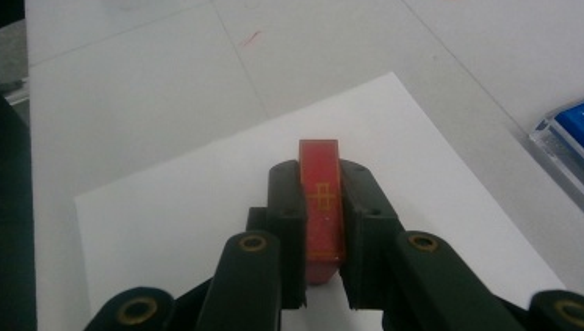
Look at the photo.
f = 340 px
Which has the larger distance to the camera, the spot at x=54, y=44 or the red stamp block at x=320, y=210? the spot at x=54, y=44
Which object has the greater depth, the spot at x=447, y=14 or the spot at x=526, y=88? the spot at x=447, y=14
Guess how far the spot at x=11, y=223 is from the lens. 15.9 centimeters
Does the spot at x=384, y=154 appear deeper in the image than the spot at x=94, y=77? no
